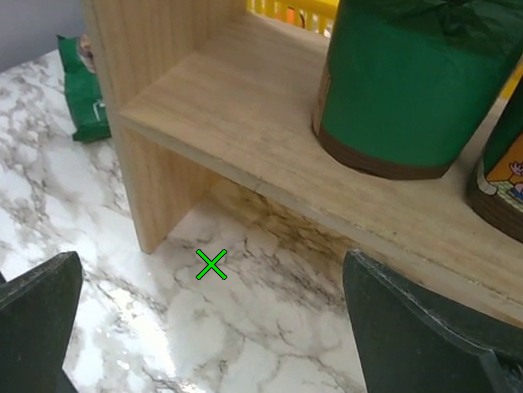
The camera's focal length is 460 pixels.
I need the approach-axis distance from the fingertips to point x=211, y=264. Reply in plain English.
About 20.9 cm, forward only.
